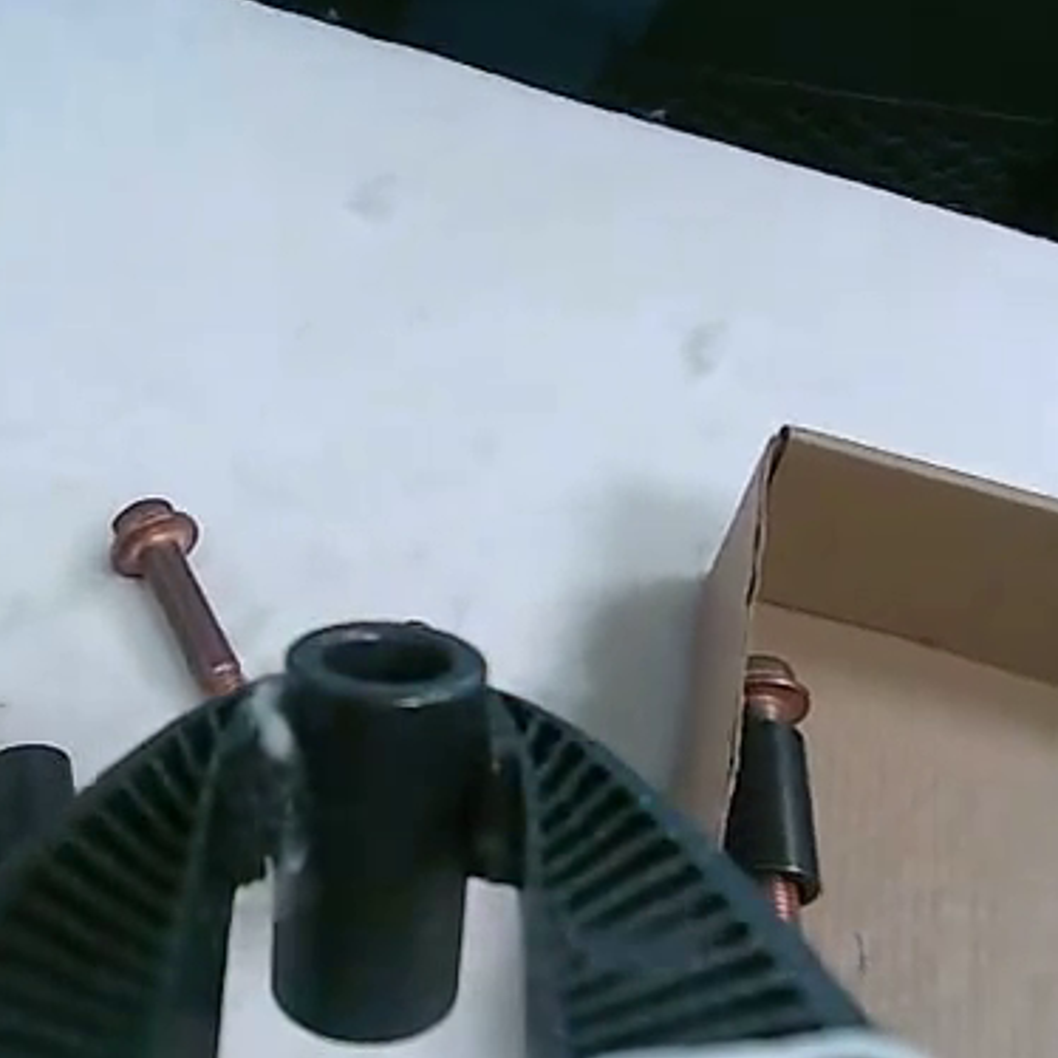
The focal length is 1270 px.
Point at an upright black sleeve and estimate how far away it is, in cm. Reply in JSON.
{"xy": [380, 827], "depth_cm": 11.5}
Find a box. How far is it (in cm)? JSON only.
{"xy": [980, 558], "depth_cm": 28.3}
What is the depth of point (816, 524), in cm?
28.7
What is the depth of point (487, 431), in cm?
33.8
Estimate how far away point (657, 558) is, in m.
0.315
